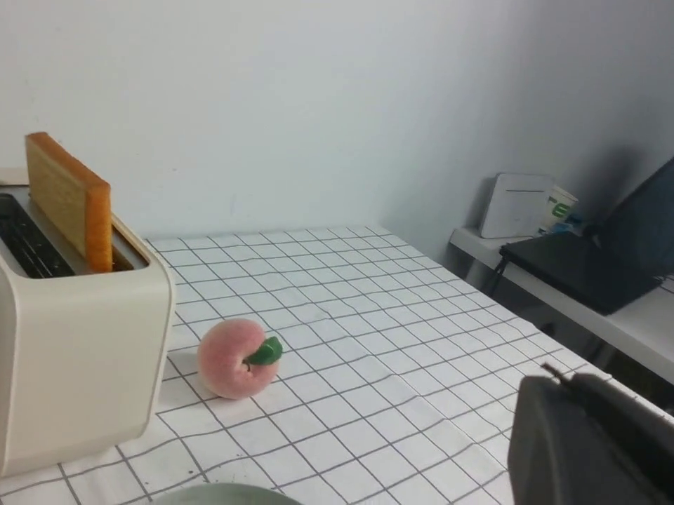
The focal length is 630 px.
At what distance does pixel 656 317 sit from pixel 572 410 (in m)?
1.223

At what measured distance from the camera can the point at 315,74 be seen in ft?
2.914

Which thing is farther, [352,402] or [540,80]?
[540,80]

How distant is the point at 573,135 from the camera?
4.648 feet

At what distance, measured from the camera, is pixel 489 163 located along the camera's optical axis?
1.275 m

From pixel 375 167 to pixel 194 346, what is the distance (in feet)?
1.726

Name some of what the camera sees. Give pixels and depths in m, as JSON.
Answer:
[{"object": "laptop", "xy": [571, 265], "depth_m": 1.285}]

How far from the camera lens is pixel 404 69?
991mm

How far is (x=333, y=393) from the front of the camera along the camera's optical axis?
2.188ft

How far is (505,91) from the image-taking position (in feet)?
3.881

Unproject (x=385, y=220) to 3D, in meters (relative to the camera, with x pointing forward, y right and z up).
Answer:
(1.172, 0.088, 0.059)

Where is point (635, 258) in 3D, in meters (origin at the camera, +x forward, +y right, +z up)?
(1.442, 0.661, -0.014)

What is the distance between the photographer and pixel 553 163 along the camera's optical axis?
1.425 metres

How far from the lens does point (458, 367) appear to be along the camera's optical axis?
2.681 ft

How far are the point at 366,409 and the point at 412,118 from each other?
566 mm

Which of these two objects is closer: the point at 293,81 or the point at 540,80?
the point at 293,81

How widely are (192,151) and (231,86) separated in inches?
3.88

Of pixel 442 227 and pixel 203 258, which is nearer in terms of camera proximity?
pixel 203 258
